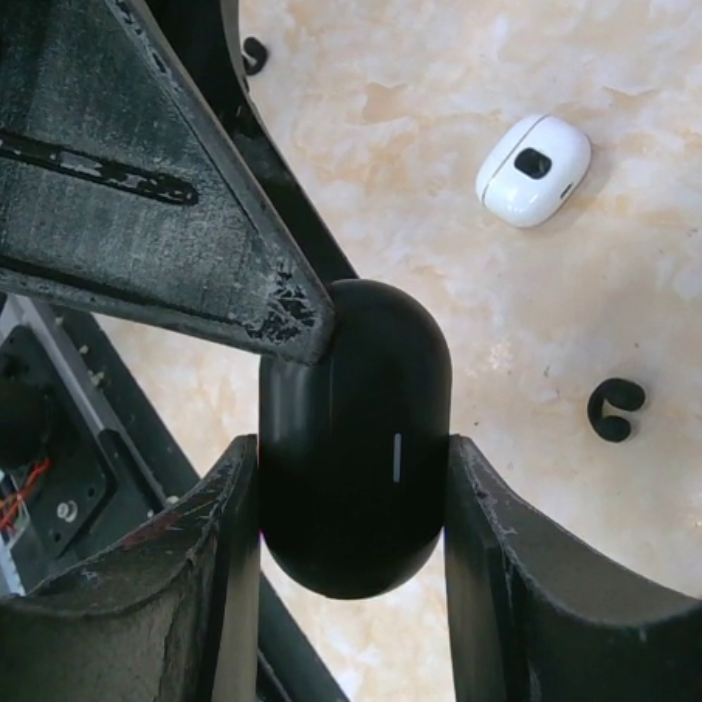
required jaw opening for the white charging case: 4.4 centimetres
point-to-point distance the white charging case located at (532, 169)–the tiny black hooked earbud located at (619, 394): 11.2 centimetres
